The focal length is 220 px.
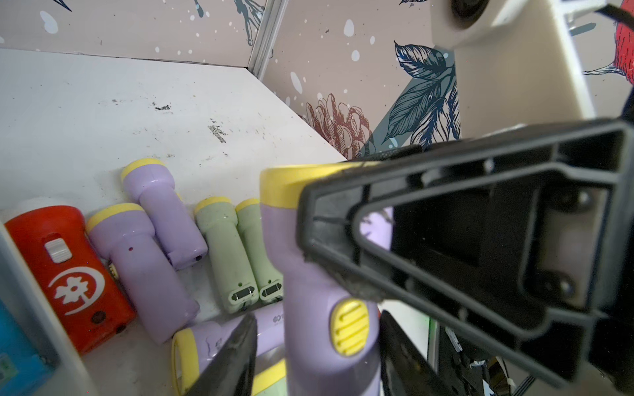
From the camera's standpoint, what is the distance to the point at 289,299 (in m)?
0.069

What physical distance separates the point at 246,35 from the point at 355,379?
77.6cm

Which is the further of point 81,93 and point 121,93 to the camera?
point 121,93

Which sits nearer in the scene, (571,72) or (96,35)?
(571,72)

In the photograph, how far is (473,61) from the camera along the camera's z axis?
102mm

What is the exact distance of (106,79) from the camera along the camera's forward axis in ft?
1.184

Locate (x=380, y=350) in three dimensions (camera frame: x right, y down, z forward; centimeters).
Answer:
(2.4, 5.5, 8.3)

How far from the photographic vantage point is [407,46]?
51.9 cm

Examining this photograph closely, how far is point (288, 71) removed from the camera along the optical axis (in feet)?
2.268

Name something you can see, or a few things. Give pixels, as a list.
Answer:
- lilac plastic flashlight [309, 274]

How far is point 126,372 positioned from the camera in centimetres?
17.2

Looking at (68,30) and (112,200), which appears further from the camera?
(68,30)

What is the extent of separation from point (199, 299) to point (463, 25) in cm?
28.2

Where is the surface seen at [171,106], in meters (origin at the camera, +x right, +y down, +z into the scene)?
(-0.257, -0.145, 0.397)

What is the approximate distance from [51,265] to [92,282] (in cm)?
2.9

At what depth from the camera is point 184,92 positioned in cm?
44.1

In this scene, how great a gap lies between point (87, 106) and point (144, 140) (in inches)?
3.30

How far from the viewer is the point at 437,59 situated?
19.70 inches
